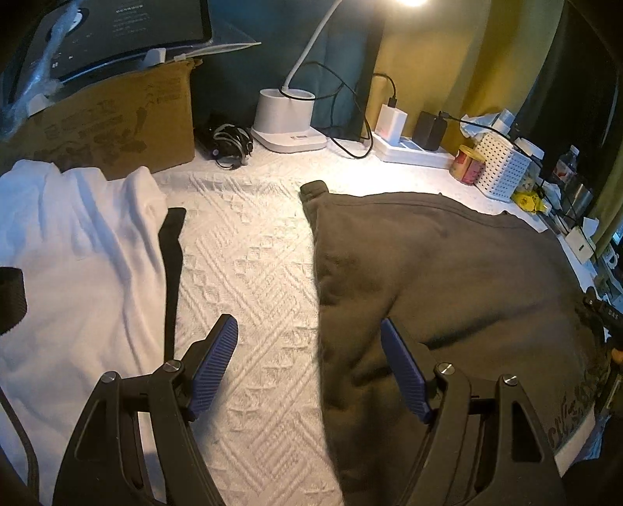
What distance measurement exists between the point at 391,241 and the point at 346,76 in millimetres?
293

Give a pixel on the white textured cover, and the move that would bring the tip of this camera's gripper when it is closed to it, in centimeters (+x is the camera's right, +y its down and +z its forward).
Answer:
(249,280), offset (-4.3, -1.7, 3.3)

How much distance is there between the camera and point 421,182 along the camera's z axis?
32.2cm

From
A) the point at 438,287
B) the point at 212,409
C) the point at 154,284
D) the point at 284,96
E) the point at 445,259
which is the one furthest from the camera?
the point at 284,96

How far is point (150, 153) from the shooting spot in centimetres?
20.4

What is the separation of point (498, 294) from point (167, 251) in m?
0.31

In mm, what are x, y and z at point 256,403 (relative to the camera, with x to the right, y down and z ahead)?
(-30, 83, 112)

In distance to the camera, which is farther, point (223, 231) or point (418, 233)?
point (418, 233)

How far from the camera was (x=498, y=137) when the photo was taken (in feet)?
0.96

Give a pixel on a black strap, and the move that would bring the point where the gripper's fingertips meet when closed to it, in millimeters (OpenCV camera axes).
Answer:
[171, 265], offset (-100, -28, 20)

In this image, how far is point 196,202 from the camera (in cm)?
20.5

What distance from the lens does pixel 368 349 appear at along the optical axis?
0.13 m

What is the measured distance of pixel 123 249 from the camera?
0.423 feet

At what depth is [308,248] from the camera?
19.3 cm

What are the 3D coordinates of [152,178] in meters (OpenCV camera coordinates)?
(-0.131, -0.064, 0.157)

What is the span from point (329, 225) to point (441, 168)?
33.4 cm

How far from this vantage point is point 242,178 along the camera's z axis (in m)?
0.23

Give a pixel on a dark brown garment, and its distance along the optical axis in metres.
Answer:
(447, 280), 0.188 metres

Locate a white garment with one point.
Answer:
(78, 272)

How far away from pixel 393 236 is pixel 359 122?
27.6 cm

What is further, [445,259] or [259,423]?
[445,259]

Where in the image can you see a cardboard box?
(109, 120)
